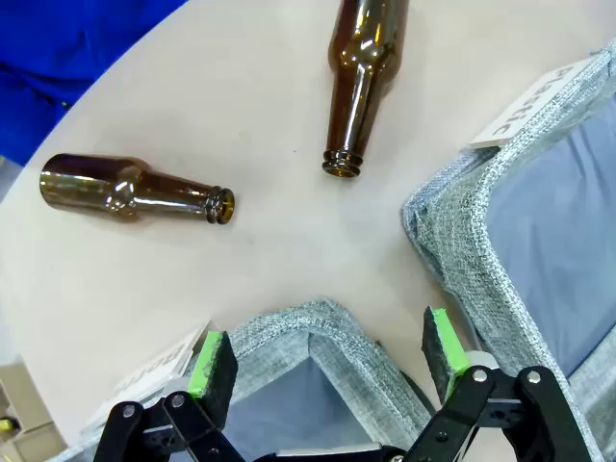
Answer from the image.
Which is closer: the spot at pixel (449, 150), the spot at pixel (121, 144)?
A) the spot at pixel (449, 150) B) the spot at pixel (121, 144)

A

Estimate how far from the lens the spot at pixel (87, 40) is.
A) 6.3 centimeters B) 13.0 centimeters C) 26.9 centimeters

C

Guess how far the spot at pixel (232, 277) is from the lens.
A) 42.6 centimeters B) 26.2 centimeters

B

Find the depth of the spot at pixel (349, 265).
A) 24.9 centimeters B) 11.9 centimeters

A

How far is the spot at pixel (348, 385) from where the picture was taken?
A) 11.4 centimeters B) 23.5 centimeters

B

